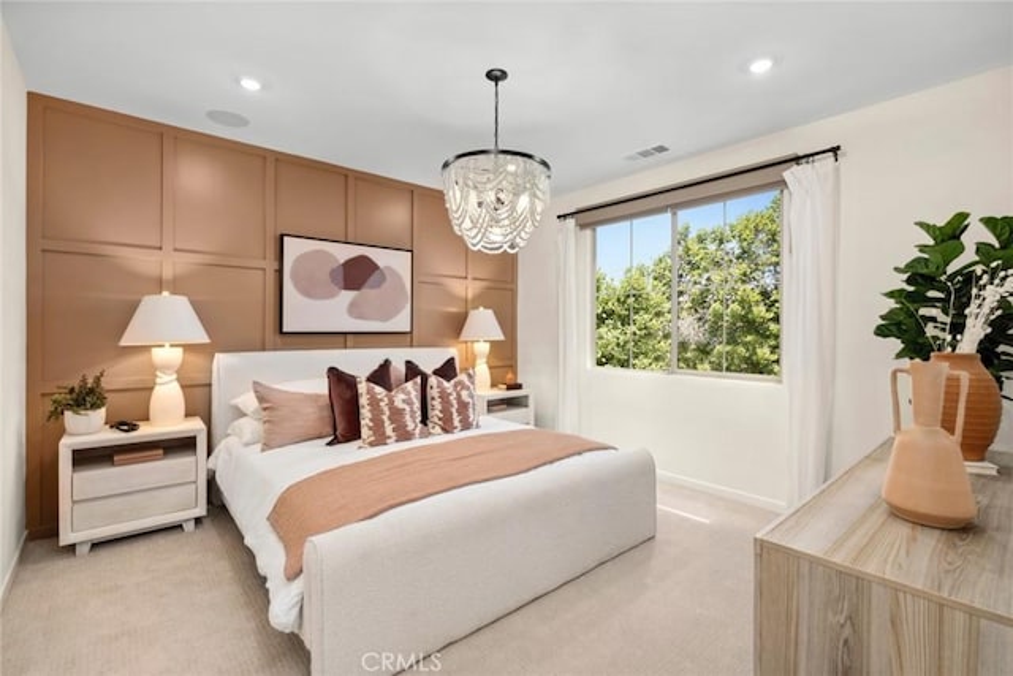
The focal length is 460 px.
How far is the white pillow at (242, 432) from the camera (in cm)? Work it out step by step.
Endpoints: (227, 430), (263, 430)
Real span ≈ 22.5 cm
Apparent span = 263 − 227 = 36 px
Depth = focal length × real span / apparent span = 460 × 22.5 / 36 = 287.5 cm
